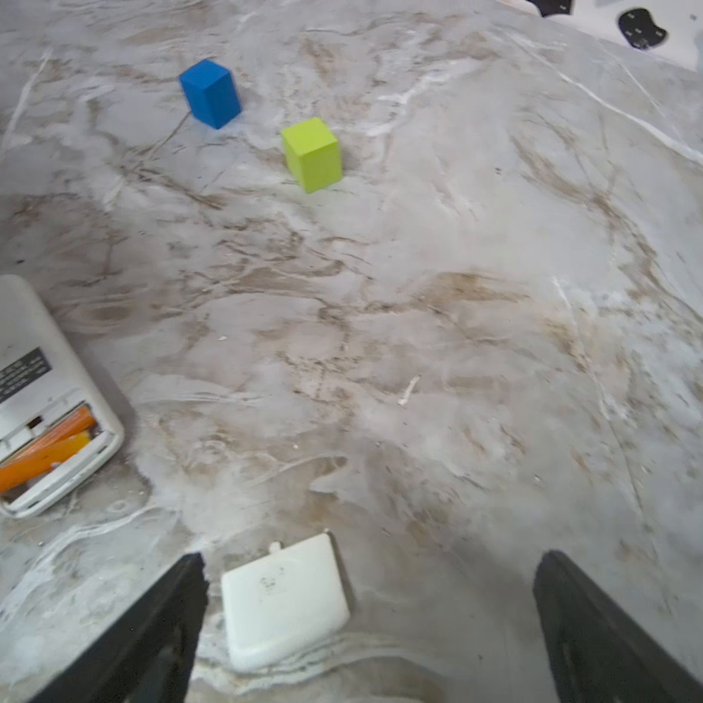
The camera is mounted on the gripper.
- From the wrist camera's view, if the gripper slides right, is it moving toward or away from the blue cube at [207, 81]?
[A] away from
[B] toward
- A
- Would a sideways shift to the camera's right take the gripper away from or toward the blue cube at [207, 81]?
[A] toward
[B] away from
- B
